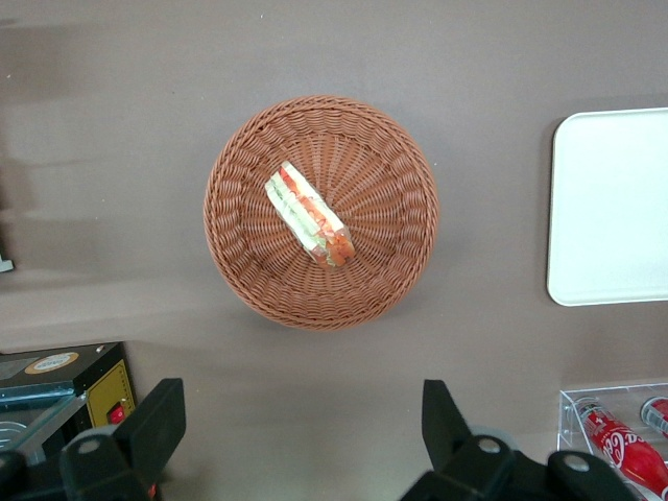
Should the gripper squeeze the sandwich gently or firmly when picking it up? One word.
Gently
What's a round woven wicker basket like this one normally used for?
It's used for holding or serving food and other small items.
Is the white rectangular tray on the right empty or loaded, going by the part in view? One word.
Empty
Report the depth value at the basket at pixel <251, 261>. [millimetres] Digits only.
556
